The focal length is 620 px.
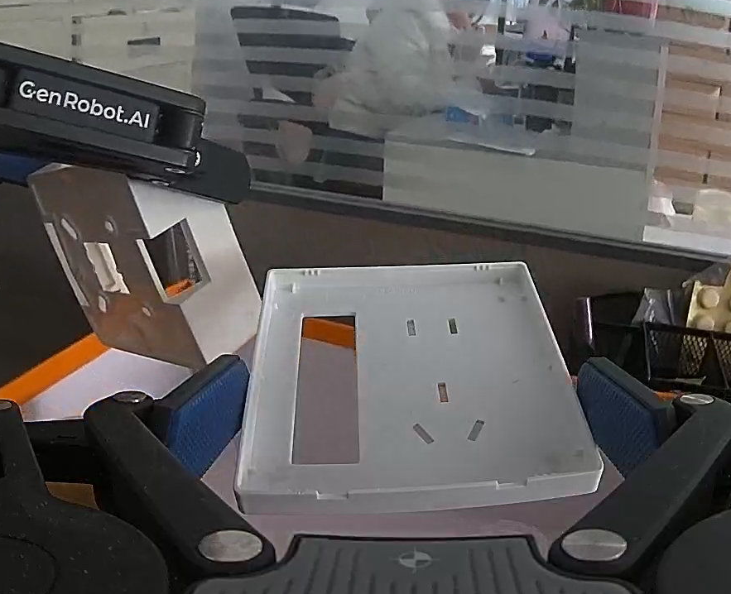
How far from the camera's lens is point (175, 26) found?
429 millimetres

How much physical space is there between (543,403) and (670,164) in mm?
279

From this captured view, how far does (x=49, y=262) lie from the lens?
0.567 m

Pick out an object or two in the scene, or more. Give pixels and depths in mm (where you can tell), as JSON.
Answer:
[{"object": "flat white socket faceplate", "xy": [417, 382], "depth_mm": 143}, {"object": "black mesh organiser", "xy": [723, 357]}]

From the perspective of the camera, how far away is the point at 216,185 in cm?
19.9

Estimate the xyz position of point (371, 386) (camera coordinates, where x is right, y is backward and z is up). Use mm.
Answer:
(1, -143, -21)

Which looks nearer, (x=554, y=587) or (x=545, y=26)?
(x=554, y=587)

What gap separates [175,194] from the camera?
196mm

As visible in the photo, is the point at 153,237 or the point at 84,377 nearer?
the point at 153,237

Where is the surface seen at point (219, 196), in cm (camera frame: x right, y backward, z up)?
(-4.9, -20.3, 3.3)

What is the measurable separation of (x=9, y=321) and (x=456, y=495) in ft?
1.705

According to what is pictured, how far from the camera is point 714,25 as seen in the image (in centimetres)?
30.0

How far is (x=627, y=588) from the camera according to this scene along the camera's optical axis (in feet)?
0.170

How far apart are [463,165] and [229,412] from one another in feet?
1.013

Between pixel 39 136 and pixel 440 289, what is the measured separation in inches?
4.41

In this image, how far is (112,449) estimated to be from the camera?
0.080 m

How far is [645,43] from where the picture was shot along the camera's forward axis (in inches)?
12.66

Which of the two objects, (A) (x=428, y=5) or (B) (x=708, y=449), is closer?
(B) (x=708, y=449)
